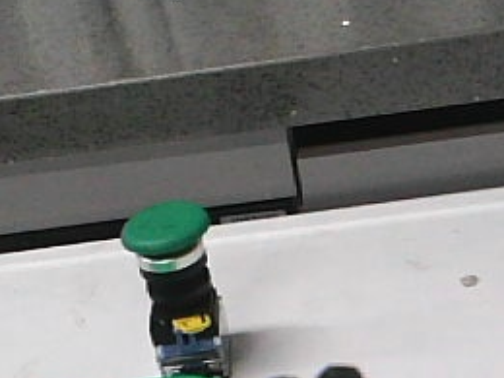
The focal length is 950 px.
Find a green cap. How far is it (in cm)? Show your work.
Pixel: (167, 227)
Opposite edges: (123, 229), (206, 229)
Apparent size = 206 - 123 = 83 px
Actual size ≈ 3.6 cm
Depth = focal length · actual size / apparent size = 950 · 3.6 / 83 = 41.2 cm
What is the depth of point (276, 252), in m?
0.530
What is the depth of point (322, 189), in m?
0.564
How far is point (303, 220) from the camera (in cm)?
55.9
